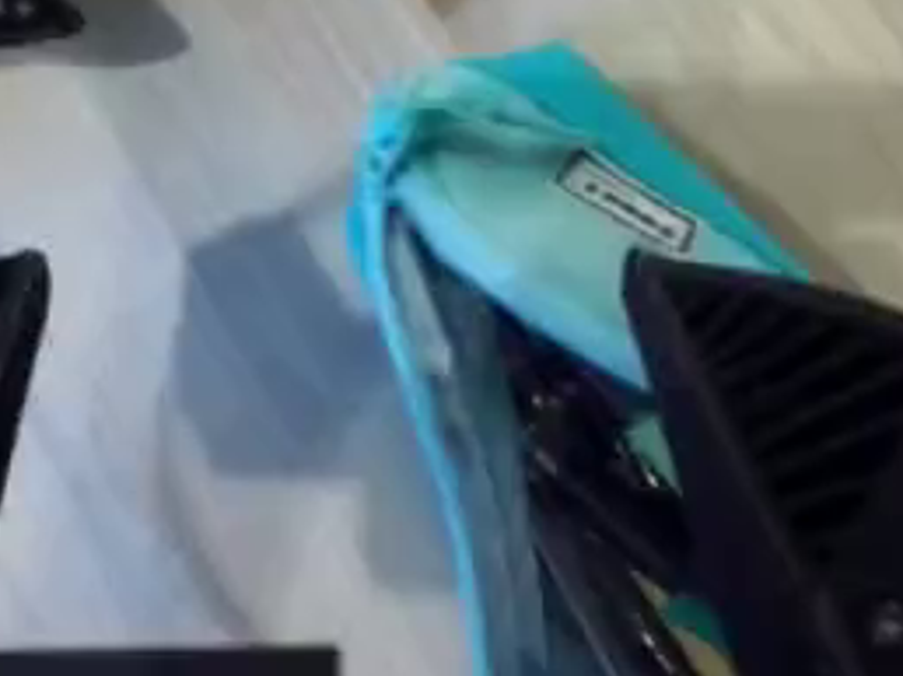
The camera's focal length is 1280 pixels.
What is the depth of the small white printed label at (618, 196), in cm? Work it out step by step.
Actual size ≈ 3.1 cm
Endpoints: (568, 166), (691, 240)
Apparent size = √((691 − 568)² + (240 − 166)²) = 144 px
Distance = focal length × actual size ÷ apparent size = 1280 × 3.1 ÷ 144 = 27.6 cm
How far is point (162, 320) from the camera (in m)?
0.352
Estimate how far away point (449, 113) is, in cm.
26.1
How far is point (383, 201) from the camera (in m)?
0.256
